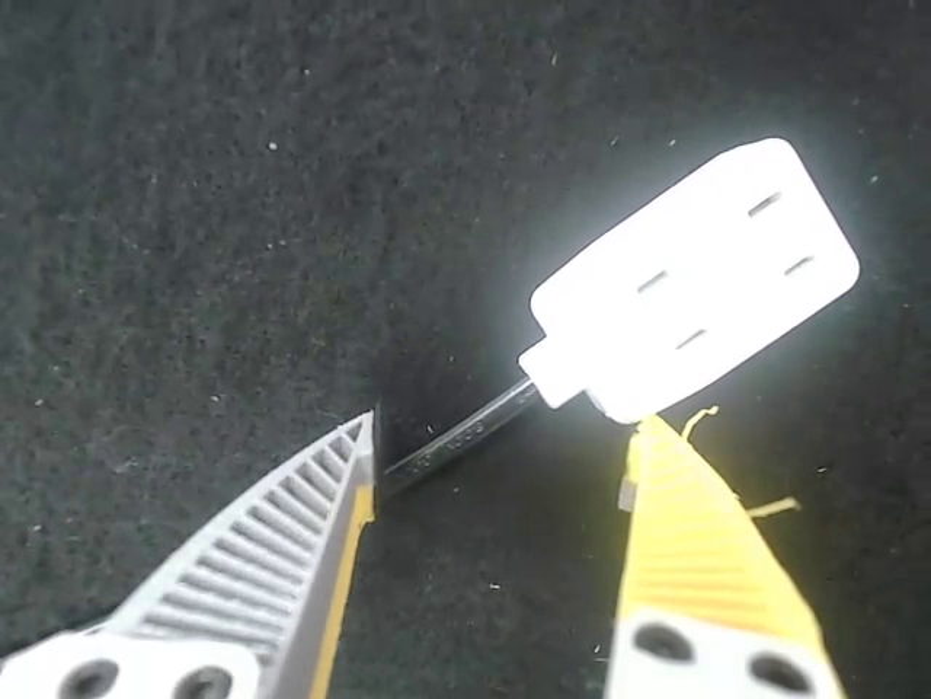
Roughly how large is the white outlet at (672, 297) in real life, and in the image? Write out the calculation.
Physical size ≈ 5.5 cm
Edge pixels: (539, 389), (821, 196)
Apparent size = √((821 − 539)² + (389 − 196)²) = 342 px
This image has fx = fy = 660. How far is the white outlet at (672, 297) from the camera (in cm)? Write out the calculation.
Depth = focal length × physical size / apparent size = 660 × 5.5 / 342 = 10.6 cm
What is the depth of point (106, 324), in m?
0.12
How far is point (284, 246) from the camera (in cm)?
12.5
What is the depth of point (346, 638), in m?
0.14
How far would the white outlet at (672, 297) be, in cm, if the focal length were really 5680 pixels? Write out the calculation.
Depth = focal length × physical size / apparent size = 5680 × 5.5 / 342 = 91.3 cm
